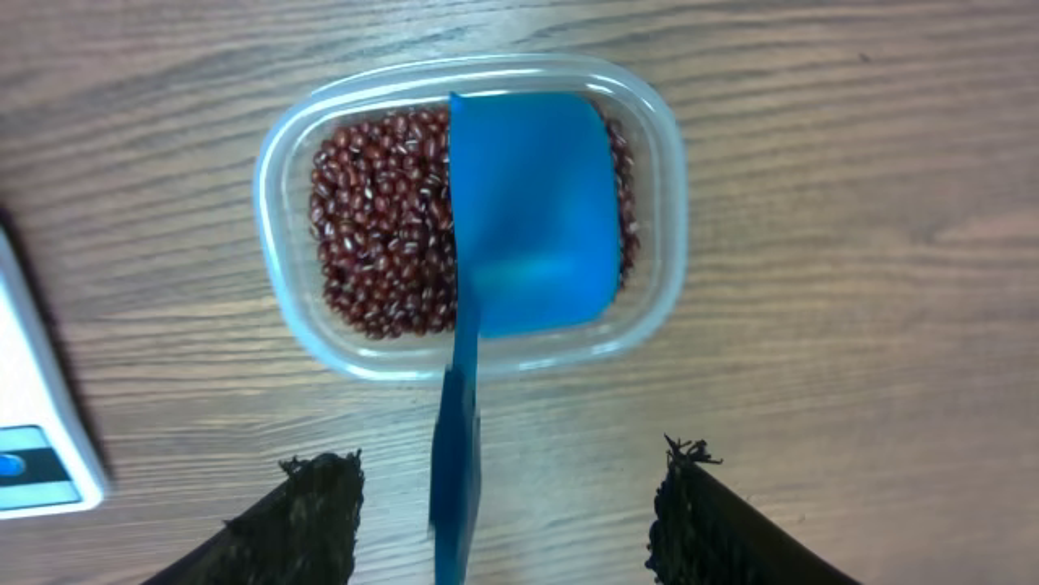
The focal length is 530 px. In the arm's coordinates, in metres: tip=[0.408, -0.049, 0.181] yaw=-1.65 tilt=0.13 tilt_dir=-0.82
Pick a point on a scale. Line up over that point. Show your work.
Scale: at (52, 472)
Spot straight below the gripper: (493, 309)
Gap right in the picture ≈ -0.234 m
Gap up in the picture ≈ -0.120 m
Picture right, in the arm's axes = (cos(yaw), sin(yaw)) = (cos(-1.65), sin(-1.65)) = (-0.079, -0.997)
Picture up, in the arm's axes = (-sin(yaw), cos(yaw)) = (0.997, -0.079)
Move = gap right * picture right + gap up * picture up = -0.234 * (-0.079, -0.997) + (-0.120) * (0.997, -0.079) = (-0.101, 0.243) m
Goal = tip + move = (0.408, -0.049) + (-0.101, 0.243) = (0.307, 0.194) m
Distance to move = sqrt((-0.101)^2 + 0.243^2) = 0.263 m
Lined up before moving (within 0.02 m)? 0.263 >= 0.02, so no
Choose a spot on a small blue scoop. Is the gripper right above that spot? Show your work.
Small blue scoop: at (531, 163)
Spot straight below the gripper: (493, 309)
Gap right in the picture ≈ 0.012 m
Gap up in the picture ≈ 0.047 m
Picture right, in the arm's axes = (cos(yaw), sin(yaw)) = (cos(-1.65), sin(-1.65)) = (-0.079, -0.997)
Picture up, in the arm's axes = (-sin(yaw), cos(yaw)) = (0.997, -0.079)
Move = gap right * picture right + gap up * picture up = 0.012 * (-0.079, -0.997) + 0.047 * (0.997, -0.079) = (0.046, -0.016) m
Goal = tip + move = (0.408, -0.049) + (0.046, -0.016) = (0.454, -0.065) m
Distance to move = sqrt(0.046^2 + (-0.016)^2) = 0.049 m
Lined up (within 0.02 m)? 0.049 >= 0.02, so no
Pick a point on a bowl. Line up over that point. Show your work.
Bowl: at (416, 83)
Spot straight below the gripper: (493, 309)
Gap right in the picture ≈ -0.025 m
Gap up in the picture ≈ 0.072 m
Picture right, in the arm's axes = (cos(yaw), sin(yaw)) = (cos(-1.65), sin(-1.65)) = (-0.079, -0.997)
Picture up, in the arm's axes = (-sin(yaw), cos(yaw)) = (0.997, -0.079)
Move = gap right * picture right + gap up * picture up = -0.025 * (-0.079, -0.997) + 0.072 * (0.997, -0.079) = (0.074, 0.019) m
Goal = tip + move = (0.408, -0.049) + (0.074, 0.019) = (0.482, -0.030) m
Distance to move = sqrt(0.074^2 + 0.019^2) = 0.076 m
Lined up before moving (within 0.02 m)? 0.076 >= 0.02, so no
